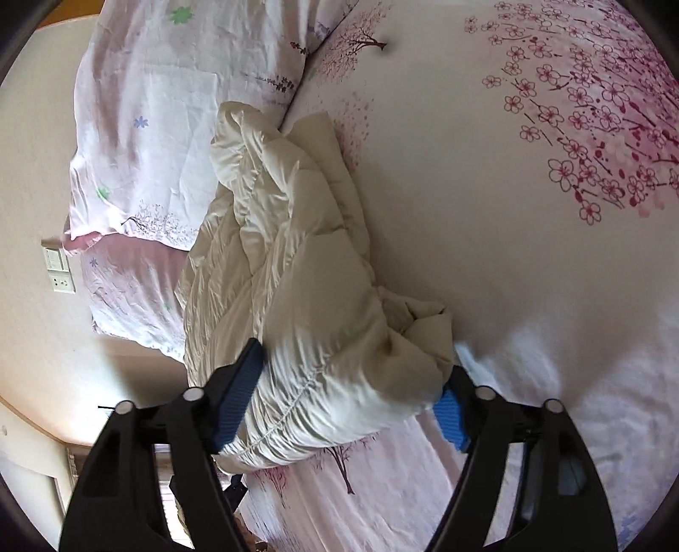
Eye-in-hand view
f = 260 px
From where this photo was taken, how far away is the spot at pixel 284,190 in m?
Its depth is about 0.147 metres.

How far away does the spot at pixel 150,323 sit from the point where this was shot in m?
Its depth is about 0.490 metres.

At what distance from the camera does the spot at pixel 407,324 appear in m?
I'd say 0.109 metres.

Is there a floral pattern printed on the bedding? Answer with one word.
Yes

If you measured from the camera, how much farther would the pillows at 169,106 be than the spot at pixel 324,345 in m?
That's about 0.101 metres.

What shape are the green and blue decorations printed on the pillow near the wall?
Like small stars or flowers

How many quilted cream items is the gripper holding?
The gripper is holding one quilted cream item.

